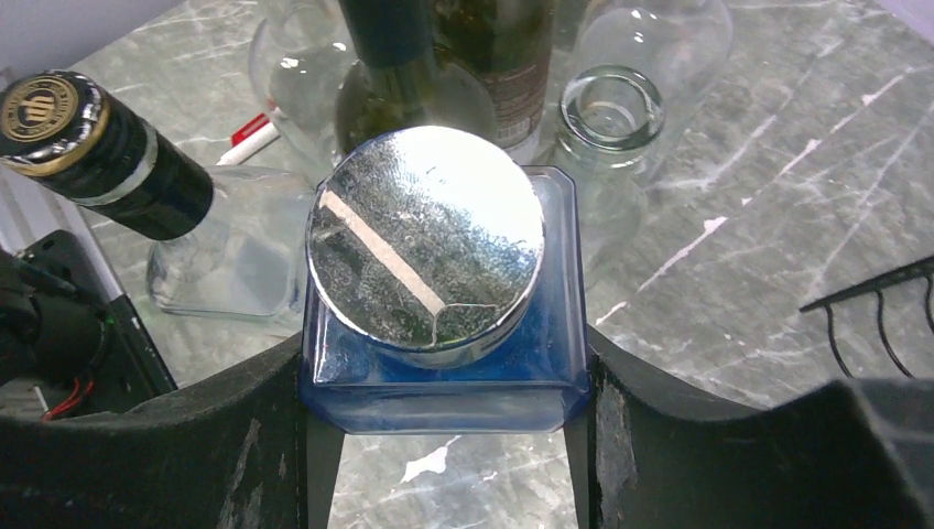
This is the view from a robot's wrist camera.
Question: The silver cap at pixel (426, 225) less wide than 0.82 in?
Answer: Nope

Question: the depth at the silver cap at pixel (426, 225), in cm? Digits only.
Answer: 7.9

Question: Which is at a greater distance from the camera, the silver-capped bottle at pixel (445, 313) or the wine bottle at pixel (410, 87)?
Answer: wine bottle

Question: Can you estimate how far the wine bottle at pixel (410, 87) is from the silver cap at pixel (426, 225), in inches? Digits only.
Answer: 4.5

